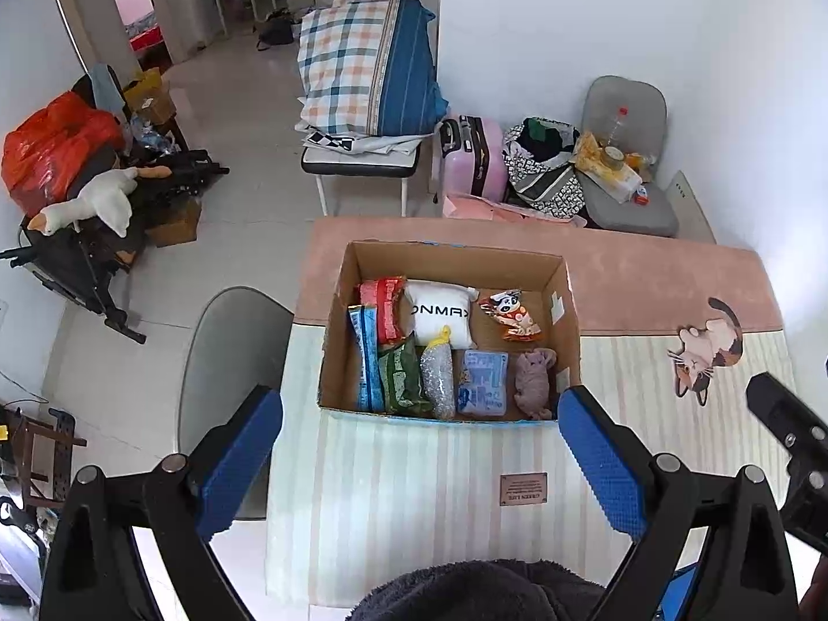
**Question:** What does the green packet at (398, 364) measure lengthwise? Reply in plain English.
**Answer:** Roughly 9.8 centimetres at its longest.

**Question:** Determine the physical width of the green packet at (398, 364). Reply in plain English.
**Answer:** Roughly 5.4 centimetres.

**Question:** The long blue packet at (362, 317) and the green packet at (398, 364): distance? Reply in plain English.
**Answer:** Looks like 9.3 centimetres.

